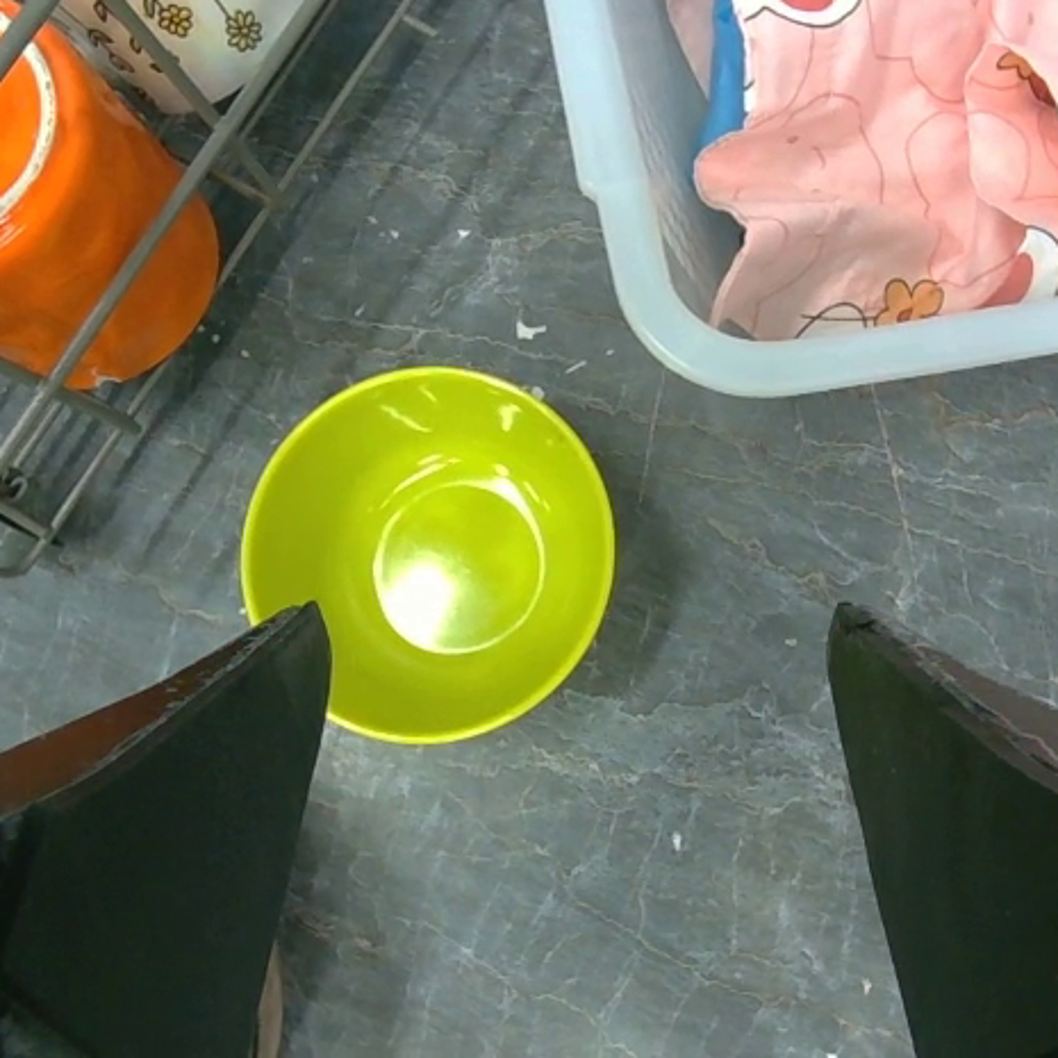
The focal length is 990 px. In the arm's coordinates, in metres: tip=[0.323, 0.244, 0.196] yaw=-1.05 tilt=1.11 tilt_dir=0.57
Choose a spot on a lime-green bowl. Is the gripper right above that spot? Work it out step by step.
Lime-green bowl: pixel (426, 522)
Going straight down, the gripper lands at: (629, 684)
Gap right in the image ≈ -0.069 m
Gap up in the image ≈ 0.055 m
Image right, in the arm's axes = (cos(yaw), sin(yaw)) = (cos(-1.05), sin(-1.05)) = (0.498, -0.867)
Image up, in the arm's axes = (-sin(yaw), cos(yaw)) = (0.867, 0.498)
Move = gap right × image right + gap up × image up = -0.069 × (0.498, -0.867) + 0.055 × (0.867, 0.498) = (0.013, 0.087) m
Target = tip + move = (0.323, 0.244) + (0.013, 0.087) = (0.336, 0.331) m
Length of the move = √(0.013² + 0.087²) = 0.088 m
Lined up (within 0.02 m)? 0.088 ≥ 0.02, so no
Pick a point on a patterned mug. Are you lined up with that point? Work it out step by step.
Patterned mug: pixel (226, 17)
Going straight down, the gripper lands at: (629, 684)
Gap right in the image ≈ -0.118 m
Gap up in the image ≈ 0.197 m
Image right, in the arm's axes = (cos(yaw), sin(yaw)) = (cos(-1.05), sin(-1.05)) = (0.498, -0.867)
Image up, in the arm's axes = (-sin(yaw), cos(yaw)) = (0.867, 0.498)
Move = gap right × image right + gap up × image up = -0.118 × (0.498, -0.867) + 0.197 × (0.867, 0.498) = (0.112, 0.200) m
Target = tip + move = (0.323, 0.244) + (0.112, 0.200) = (0.435, 0.444) m
Length of the move = √(0.112² + 0.200²) = 0.229 m
Lined up (within 0.02 m)? 0.229 ≥ 0.02, so no
